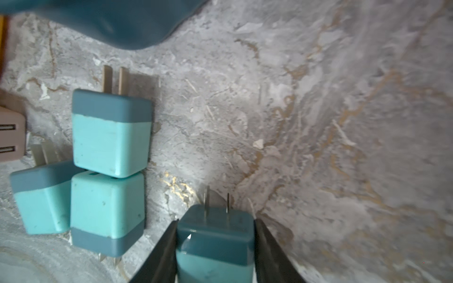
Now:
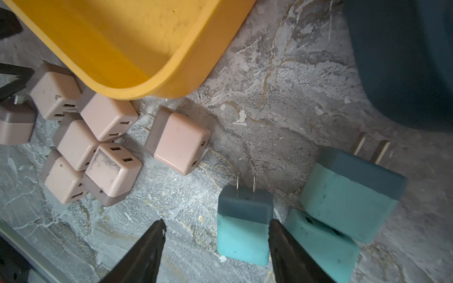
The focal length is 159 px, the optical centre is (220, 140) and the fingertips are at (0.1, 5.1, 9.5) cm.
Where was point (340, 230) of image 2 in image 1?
[97, 171]
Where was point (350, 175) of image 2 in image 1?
[84, 111]
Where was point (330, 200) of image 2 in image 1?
[79, 143]
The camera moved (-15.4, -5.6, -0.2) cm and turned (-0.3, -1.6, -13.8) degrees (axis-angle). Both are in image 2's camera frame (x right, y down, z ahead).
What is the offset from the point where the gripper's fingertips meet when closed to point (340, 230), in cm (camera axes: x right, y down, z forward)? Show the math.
Same point in image 1: (97, 171)
Lens distortion: small
With the camera's turn undone = (97, 171) rotated by (0.3, 1.6, 13.8) degrees = (100, 140)
Disparity in x = 100 - 340 = -240 px
Pixels from centre = 100 - 220 = -120 px
Depth = (focal length · move right - pixels from centre · move ahead) / disparity = (159 · (-15.4) - (-120) · (-0.2)) / (-240) = (-2448.6 - 24) / (-240) = -2472.6 / (-240) = 10.3 cm
Right of the camera ≈ 7.8 cm
Down from the camera ≈ 5.5 cm
From the fingertips = (right, down, depth) - fingertips = (7.8, 5.5, 10.3) - (0.1, 5.1, 9.5) = (7.7, 0.4, 0.8) cm
Is that point where the fingertips would close? no
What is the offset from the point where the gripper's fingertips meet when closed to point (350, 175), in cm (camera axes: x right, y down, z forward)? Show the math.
Same point in image 1: (84, 111)
Lens distortion: small
With the camera's turn undone = (84, 111) rotated by (0.3, 1.6, 13.8) degrees = (102, 80)
Disparity in x = 102 - 350 = -248 px
Pixels from centre = 102 - 220 = -118 px
Depth = (focal length · move right - pixels from centre · move ahead) / disparity = (159 · (-15.4) - (-118) · (-0.2)) / (-248) = (-2448.6 - 23.6) / (-248) = -2472.2 / (-248) = 10.0 cm
Right of the camera ≈ 8.2 cm
Down from the camera ≈ 2.0 cm
From the fingertips = (right, down, depth) - fingertips = (8.2, 2.0, 10.0) - (0.1, 5.1, 9.5) = (8.1, -3.1, 0.5) cm
Is that point where the fingertips would close? no
